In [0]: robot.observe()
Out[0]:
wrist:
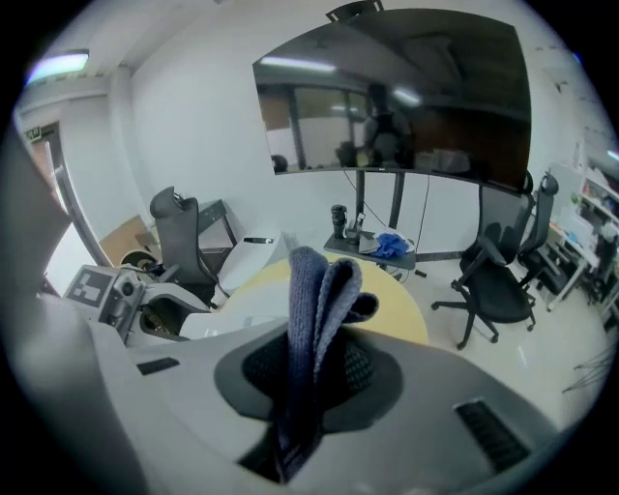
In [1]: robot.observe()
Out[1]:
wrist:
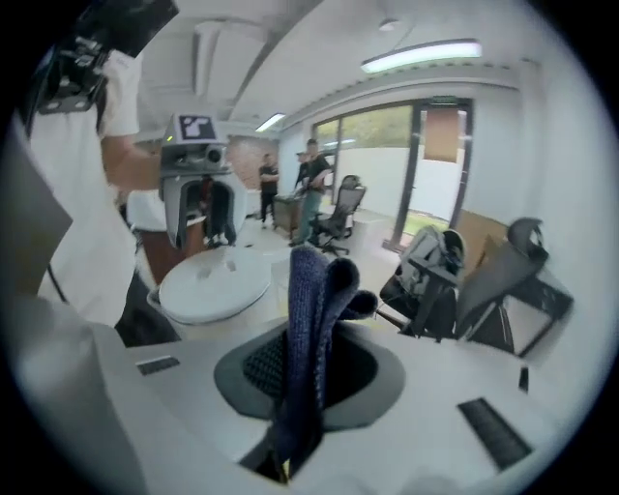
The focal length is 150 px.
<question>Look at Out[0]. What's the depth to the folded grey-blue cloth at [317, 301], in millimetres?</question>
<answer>It's about 81 mm away.</answer>
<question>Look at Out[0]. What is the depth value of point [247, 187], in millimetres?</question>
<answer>About 1103 mm.</answer>
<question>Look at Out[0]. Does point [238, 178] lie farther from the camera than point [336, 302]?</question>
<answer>yes</answer>
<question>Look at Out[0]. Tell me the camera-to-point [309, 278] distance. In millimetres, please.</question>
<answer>Maybe 84 mm.</answer>
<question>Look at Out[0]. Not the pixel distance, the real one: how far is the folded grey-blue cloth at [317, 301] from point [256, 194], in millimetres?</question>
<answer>Around 1238 mm, point to point.</answer>
